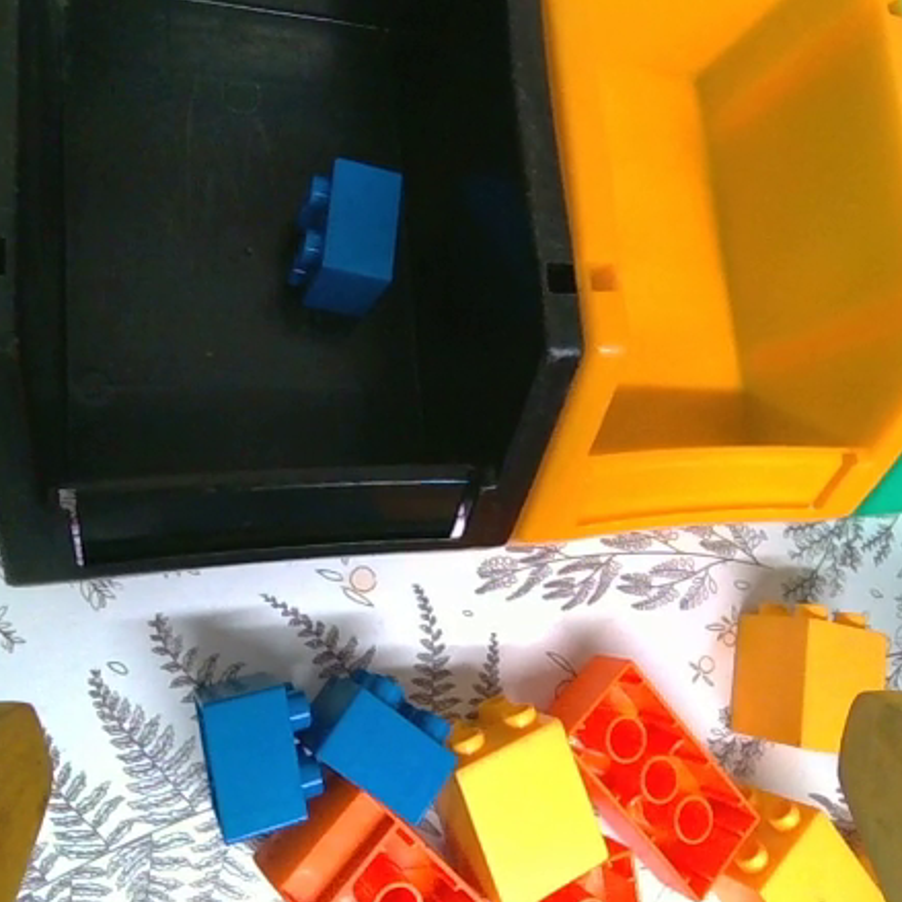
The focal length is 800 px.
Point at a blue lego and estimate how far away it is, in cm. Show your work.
Location: (264, 777)
Edge pixels: (205, 765), (302, 748)
Apparent size = sqrt((302 - 205)^2 + (765 - 748)^2) = 98 px
Real size ≈ 2.2 cm
Distance from the camera = focal length * real size / apparent size = 800 * 2.2 / 98 = 18.0 cm
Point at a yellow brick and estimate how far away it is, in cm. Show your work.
Location: (514, 804)
Edge pixels: (446, 828), (580, 777)
Apparent size = sqrt((580 - 446)^2 + (828 - 777)^2) = 143 px
Real size ≈ 3.8 cm
Distance from the camera = focal length * real size / apparent size = 800 * 3.8 / 143 = 21.3 cm
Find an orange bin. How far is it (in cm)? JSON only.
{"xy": [775, 325], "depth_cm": 26.8}
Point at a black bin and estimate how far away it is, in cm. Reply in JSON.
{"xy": [177, 418], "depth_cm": 21.6}
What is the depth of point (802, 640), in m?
0.24
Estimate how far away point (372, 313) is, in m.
0.24
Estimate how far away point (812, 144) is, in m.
0.25
